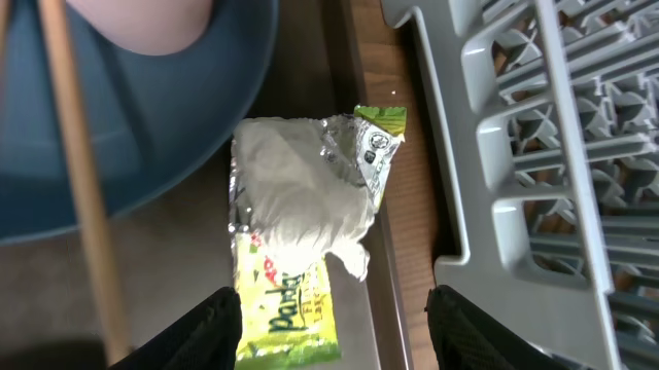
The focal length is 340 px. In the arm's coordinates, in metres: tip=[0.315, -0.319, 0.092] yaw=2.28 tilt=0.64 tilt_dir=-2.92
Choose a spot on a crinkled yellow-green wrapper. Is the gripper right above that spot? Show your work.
Crinkled yellow-green wrapper: at (283, 312)
Spot straight below the gripper: (284, 271)
Gap right in the picture ≈ 0.004 m
Gap up in the picture ≈ -0.025 m
Picture right, in the arm's axes = (cos(yaw), sin(yaw)) = (cos(2.28), sin(2.28)) = (-0.651, 0.759)
Picture up, in the arm's axes = (-sin(yaw), cos(yaw)) = (-0.759, -0.651)
Move = gap right × picture right + gap up × picture up = 0.004 × (-0.651, 0.759) + (-0.025) × (-0.759, -0.651) = (0.016, 0.019) m
Target = tip + move = (0.315, -0.319) + (0.016, 0.019) = (0.331, -0.300) m
Length of the move = √(0.016² + 0.019²) = 0.025 m
Lined up (within 0.02 m)? 0.025 ≥ 0.02, so no
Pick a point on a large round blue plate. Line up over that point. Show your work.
Large round blue plate: at (155, 114)
Spot straight below the gripper: (284, 271)
Gap right in the picture ≈ -0.061 m
Gap up in the picture ≈ 0.075 m
Picture right, in the arm's axes = (cos(yaw), sin(yaw)) = (cos(2.28), sin(2.28)) = (-0.651, 0.759)
Picture up, in the arm's axes = (-sin(yaw), cos(yaw)) = (-0.759, -0.651)
Move = gap right × picture right + gap up × picture up = -0.061 × (-0.651, 0.759) + 0.075 × (-0.759, -0.651) = (-0.017, -0.095) m
Target = tip + move = (0.315, -0.319) + (-0.017, -0.095) = (0.298, -0.414) m
Length of the move = √((-0.017)² + (-0.095)²) = 0.097 m
Already lined up (within 0.02 m)? 0.097 ≥ 0.02, so no
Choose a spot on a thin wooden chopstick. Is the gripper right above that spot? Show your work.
Thin wooden chopstick: at (83, 195)
Spot straight below the gripper: (284, 271)
Gap right in the picture ≈ -0.075 m
Gap up in the picture ≈ 0.031 m
Picture right, in the arm's axes = (cos(yaw), sin(yaw)) = (cos(2.28), sin(2.28)) = (-0.651, 0.759)
Picture up, in the arm's axes = (-sin(yaw), cos(yaw)) = (-0.759, -0.651)
Move = gap right × picture right + gap up × picture up = -0.075 × (-0.651, 0.759) + 0.031 × (-0.759, -0.651) = (0.025, -0.077) m
Target = tip + move = (0.315, -0.319) + (0.025, -0.077) = (0.340, -0.396) m
Length of the move = √(0.025² + (-0.077)²) = 0.081 m
Lined up (within 0.02 m)? 0.081 ≥ 0.02, so no
